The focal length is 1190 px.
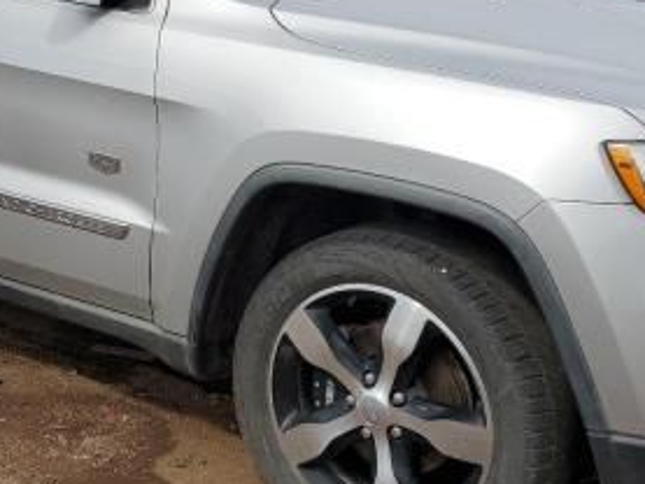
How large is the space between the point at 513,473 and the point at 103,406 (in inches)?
62.7

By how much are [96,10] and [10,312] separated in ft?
5.81

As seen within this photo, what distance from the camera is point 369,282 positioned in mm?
2629

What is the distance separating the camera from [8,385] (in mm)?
3801

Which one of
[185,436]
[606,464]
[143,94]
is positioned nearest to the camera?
[606,464]

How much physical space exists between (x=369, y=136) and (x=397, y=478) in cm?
77

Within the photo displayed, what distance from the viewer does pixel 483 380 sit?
98.8 inches

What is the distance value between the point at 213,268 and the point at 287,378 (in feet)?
1.04

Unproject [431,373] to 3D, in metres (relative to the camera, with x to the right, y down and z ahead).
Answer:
(0.24, 0.29, 2.66)

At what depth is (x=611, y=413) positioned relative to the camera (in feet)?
7.95

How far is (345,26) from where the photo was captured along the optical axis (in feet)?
9.09

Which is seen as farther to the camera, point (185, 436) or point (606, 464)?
point (185, 436)

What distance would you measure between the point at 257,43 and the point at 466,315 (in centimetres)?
82

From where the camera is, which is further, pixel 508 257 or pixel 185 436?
pixel 185 436

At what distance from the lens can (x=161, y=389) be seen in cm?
386

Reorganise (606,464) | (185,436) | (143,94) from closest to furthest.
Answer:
(606,464), (143,94), (185,436)

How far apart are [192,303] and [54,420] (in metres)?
0.88

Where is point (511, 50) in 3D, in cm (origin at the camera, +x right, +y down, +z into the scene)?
(41, -43, 265)

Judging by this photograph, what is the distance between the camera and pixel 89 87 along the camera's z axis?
9.92 ft

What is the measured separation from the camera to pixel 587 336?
239cm

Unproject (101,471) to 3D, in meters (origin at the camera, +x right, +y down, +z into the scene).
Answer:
(-0.61, 0.63, 3.26)

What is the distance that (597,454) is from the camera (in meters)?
2.47

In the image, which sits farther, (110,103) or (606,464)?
(110,103)
